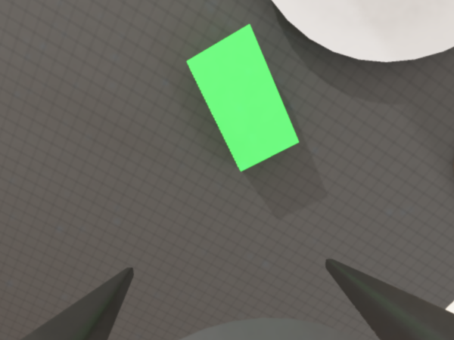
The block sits 0.115 meters from the gripper's fingertips.
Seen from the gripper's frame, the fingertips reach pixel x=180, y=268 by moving 0.036 meters to the left, 0.061 meters down and 0.107 meters forward.
